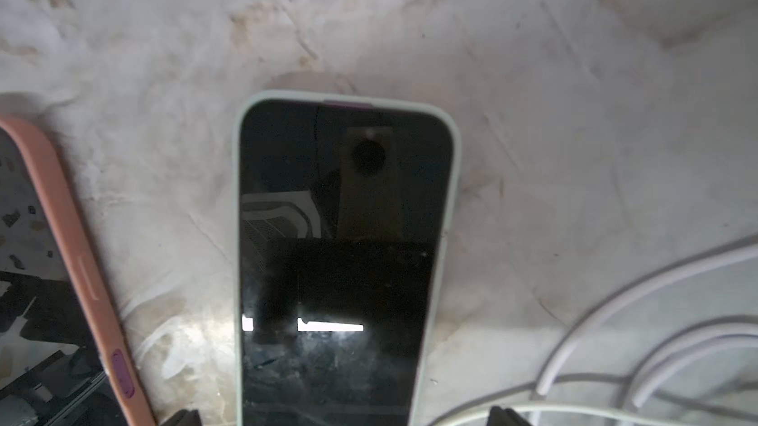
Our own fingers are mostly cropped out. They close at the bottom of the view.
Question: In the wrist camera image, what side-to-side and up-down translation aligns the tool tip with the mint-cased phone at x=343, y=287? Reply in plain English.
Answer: Move the gripper 0.2cm left and 2.8cm up.

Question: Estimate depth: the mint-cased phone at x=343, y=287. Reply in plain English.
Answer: Around 11.0cm.

